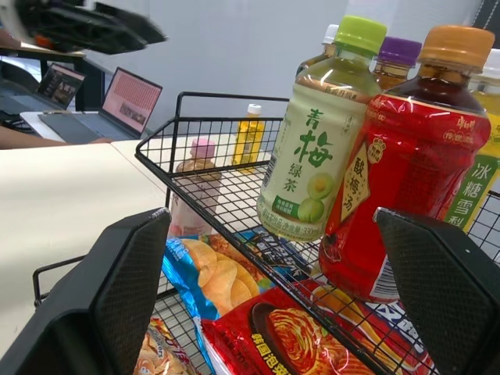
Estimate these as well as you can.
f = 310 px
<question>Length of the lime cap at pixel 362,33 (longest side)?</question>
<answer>approx. 0.028 m</answer>
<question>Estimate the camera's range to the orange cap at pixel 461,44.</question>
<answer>approx. 0.142 m</answer>
